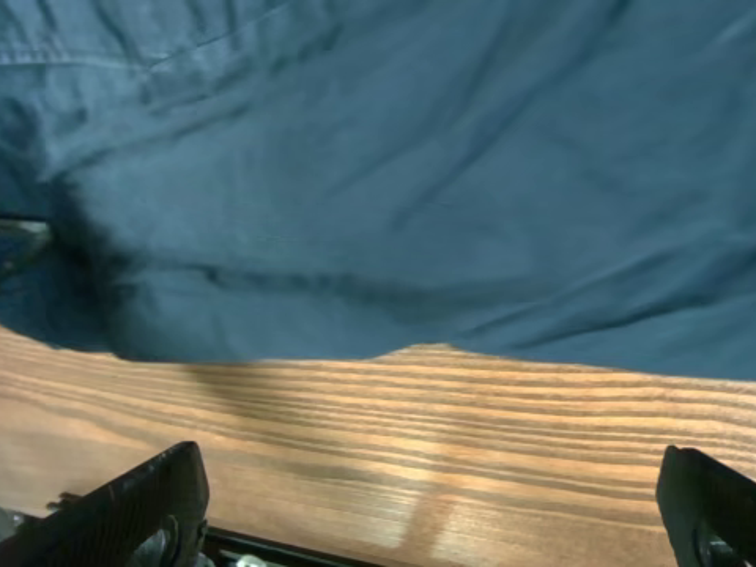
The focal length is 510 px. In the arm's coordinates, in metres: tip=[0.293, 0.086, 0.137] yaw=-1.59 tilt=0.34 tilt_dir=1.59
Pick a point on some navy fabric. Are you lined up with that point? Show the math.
Navy fabric: pixel (594, 181)
Where the gripper would land: (559, 225)
Offset right in the image ≈ 0.013 m
Offset up in the image ≈ 0.020 m
Image right, in the arm's axes = (cos(yaw), sin(yaw)) = (cos(-1.59), sin(-1.59)) = (-0.019, -1.000)
Image up, in the arm's axes = (-sin(yaw), cos(yaw)) = (1.000, -0.019)
Move = offset right * image right + offset up * image up = 0.013 * (-0.019, -1.000) + 0.020 * (1.000, -0.019) = (0.020, -0.013) m
Target = tip + move = (0.293, 0.086) + (0.020, -0.013) = (0.313, 0.073) m
Length of the move = sqrt(0.020^2 + (-0.013)^2) = 0.024 m
Lined up (within 0.02 m)? 0.024 >= 0.02, so no
